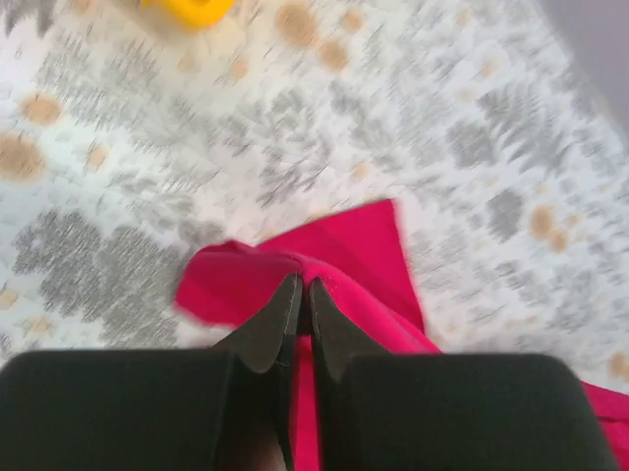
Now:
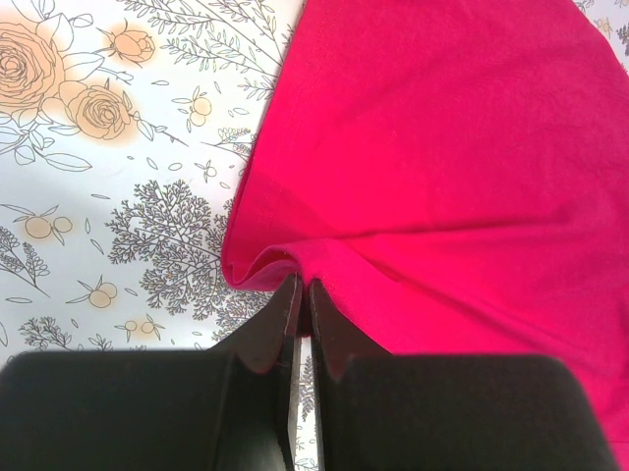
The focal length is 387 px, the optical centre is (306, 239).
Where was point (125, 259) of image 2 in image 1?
[27, 270]
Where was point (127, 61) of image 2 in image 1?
[37, 122]
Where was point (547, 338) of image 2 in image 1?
hidden
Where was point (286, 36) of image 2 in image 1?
[170, 104]
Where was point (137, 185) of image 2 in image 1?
[40, 214]
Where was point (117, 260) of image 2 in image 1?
[21, 270]
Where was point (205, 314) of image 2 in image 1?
[94, 317]
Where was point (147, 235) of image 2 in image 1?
[47, 252]
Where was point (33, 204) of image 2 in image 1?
out of view
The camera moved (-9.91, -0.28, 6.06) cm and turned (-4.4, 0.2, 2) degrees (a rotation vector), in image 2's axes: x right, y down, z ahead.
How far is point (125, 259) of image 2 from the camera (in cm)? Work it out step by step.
In image 1: (27, 270)
Lens distortion: small
Without the rotation = (27, 270) rotated by (4.4, -0.2, -2) degrees = (27, 250)
Parallax in x = 27 - 125 = -98 px
Pixels from centre = 27 - 306 = -279 px
Depth = (focal length * move right - pixels from centre * move ahead) / parallax = (387 * (-9.91) - (-279) * 6.06) / (-98) = (-3835.17 - (-1690.74)) / (-98) = -2144.43 / (-98) = 21.9 cm
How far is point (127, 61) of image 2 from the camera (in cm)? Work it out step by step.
In image 1: (37, 122)
Lens distortion: small
Without the rotation = (37, 122) rotated by (4.4, -0.2, -2) degrees = (23, 98)
Parallax in x = 23 - 127 = -104 px
Pixels from centre = 23 - 306 = -283 px
Depth = (focal length * move right - pixels from centre * move ahead) / parallax = (387 * (-9.91) - (-283) * 6.06) / (-104) = (-3835.17 - (-1714.98)) / (-104) = -2120.19 / (-104) = 20.4 cm
